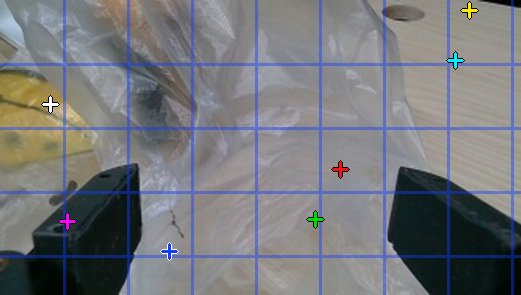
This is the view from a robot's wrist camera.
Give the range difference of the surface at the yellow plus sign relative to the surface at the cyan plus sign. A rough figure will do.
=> About 9 centimeters.
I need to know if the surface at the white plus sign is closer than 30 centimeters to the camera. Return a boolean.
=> True
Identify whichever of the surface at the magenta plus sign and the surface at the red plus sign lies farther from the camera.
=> The surface at the red plus sign.
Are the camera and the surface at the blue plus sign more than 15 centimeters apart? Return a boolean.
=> True
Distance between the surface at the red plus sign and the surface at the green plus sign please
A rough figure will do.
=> About 4 centimeters.
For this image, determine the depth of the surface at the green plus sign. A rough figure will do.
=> About 21 centimeters.
